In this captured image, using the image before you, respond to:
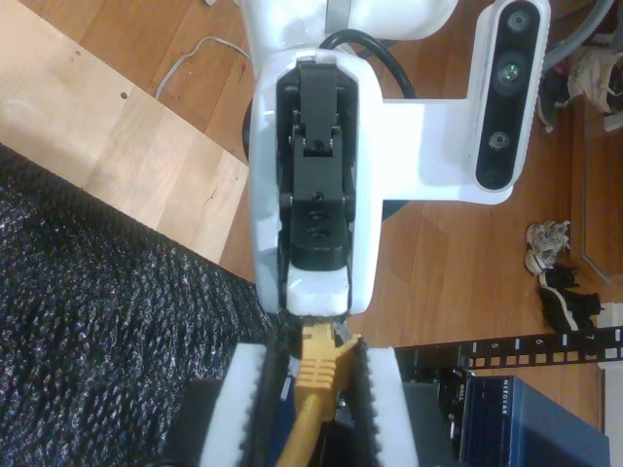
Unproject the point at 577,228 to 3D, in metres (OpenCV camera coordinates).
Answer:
(1.486, -0.020, 3.427)

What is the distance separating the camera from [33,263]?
0.470m

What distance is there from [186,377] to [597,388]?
10.666ft

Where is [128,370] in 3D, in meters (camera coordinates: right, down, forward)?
(-0.162, 0.119, 0.510)

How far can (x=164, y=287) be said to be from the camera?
0.545 meters

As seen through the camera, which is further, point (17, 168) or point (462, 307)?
point (462, 307)

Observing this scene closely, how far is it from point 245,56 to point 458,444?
1.646 meters

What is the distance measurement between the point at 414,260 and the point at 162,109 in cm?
173.2

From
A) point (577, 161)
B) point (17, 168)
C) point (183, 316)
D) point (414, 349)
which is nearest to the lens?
point (17, 168)

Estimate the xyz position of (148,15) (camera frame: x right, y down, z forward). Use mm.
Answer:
(-485, -617, 1702)

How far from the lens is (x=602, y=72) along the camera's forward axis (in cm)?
361.1

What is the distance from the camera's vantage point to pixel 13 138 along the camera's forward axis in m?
0.580

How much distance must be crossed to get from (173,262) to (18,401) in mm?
172

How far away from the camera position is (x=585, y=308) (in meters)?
3.286

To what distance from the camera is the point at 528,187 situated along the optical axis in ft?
10.423

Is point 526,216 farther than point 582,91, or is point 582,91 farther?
point 582,91

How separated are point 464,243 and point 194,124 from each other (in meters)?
1.384

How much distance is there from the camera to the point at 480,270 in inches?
105.00

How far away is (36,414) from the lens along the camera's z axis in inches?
17.93

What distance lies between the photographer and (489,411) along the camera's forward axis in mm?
529

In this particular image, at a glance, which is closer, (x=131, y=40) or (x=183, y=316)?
(x=183, y=316)

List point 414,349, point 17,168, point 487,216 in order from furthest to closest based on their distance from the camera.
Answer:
point 487,216, point 414,349, point 17,168

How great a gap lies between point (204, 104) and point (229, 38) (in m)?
0.266
